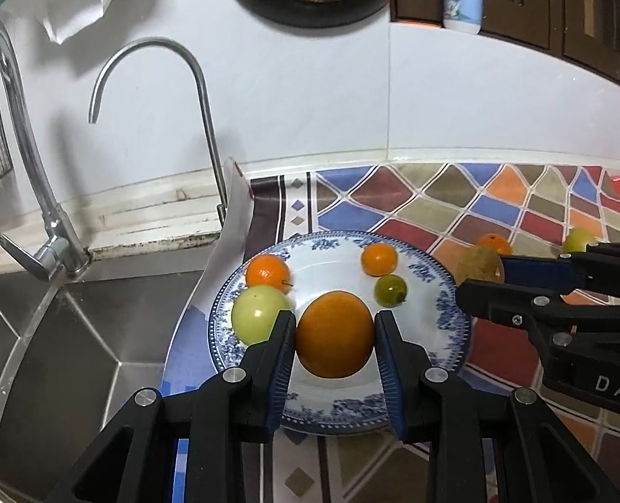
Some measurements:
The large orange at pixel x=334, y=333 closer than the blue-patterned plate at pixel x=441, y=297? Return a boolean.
True
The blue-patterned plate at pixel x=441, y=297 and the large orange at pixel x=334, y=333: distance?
The estimated distance from the large orange at pixel x=334, y=333 to the blue-patterned plate at pixel x=441, y=297 is 17.6 cm.
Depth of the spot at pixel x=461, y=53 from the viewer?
Relative to the camera, the spot at pixel x=461, y=53 sits at a depth of 32.2 cm.
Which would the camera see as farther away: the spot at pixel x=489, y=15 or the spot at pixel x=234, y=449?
In terms of distance to the camera, between the spot at pixel x=489, y=15 and the spot at pixel x=234, y=449 the larger belongs to the spot at pixel x=489, y=15.
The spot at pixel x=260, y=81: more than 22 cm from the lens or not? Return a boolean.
True
